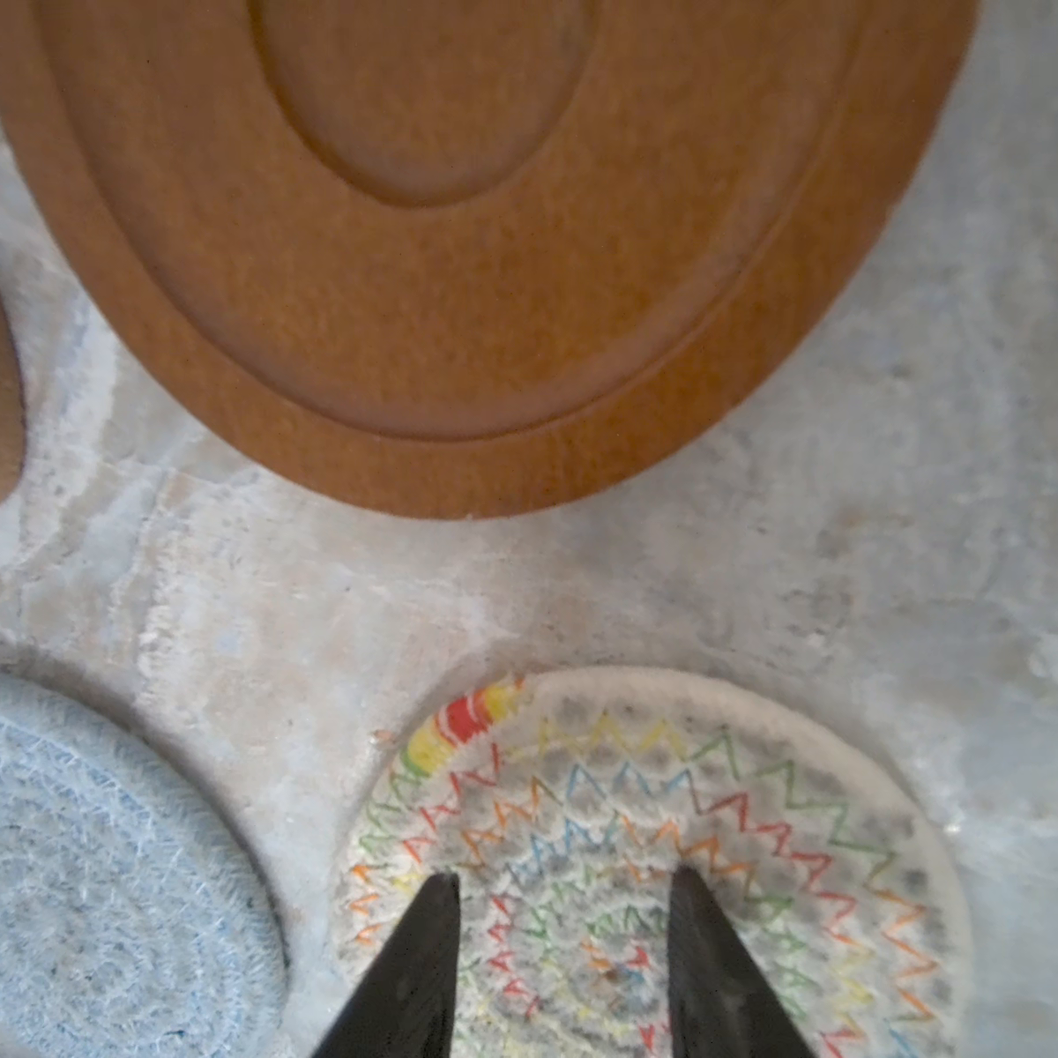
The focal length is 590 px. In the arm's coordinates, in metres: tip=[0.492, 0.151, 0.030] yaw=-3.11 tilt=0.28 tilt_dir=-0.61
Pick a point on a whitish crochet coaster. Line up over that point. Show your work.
Whitish crochet coaster: pixel (577, 780)
Spot straight below the gripper: (552, 875)
Error right in the picture: about 0.004 m
Error up in the picture: about 0.019 m
Picture right, in the arm's axes = (cos(yaw), sin(yaw)) = (cos(-3.11), sin(-3.11)) = (-1.000, -0.032)
Picture up, in the arm's axes = (-sin(yaw), cos(yaw)) = (0.032, -1.000)
Move = error right * picture right + error up * picture up = 0.004 * (-1.000, -0.032) + 0.019 * (0.032, -1.000) = (-0.003, -0.019) m
Target = tip + move = (0.492, 0.151) + (-0.003, -0.019) = (0.489, 0.132) m
Distance to move = sqrt((-0.003)^2 + (-0.019)^2) = 0.019 m
Already lined up (within 0.02 m)? 0.019 < 0.02, so yes
